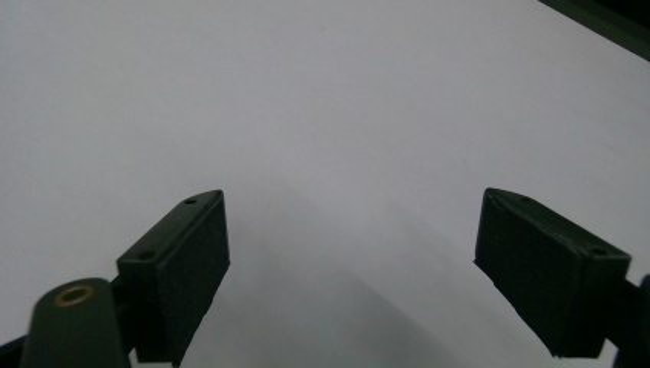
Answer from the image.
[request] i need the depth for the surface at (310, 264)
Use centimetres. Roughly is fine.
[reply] 13 cm
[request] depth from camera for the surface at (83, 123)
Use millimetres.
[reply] 137 mm
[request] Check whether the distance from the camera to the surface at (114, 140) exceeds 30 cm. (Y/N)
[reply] N
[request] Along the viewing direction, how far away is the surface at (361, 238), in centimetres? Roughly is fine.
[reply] 14 cm
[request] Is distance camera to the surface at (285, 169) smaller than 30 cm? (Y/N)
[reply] Y
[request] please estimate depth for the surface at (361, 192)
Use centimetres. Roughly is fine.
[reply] 15 cm
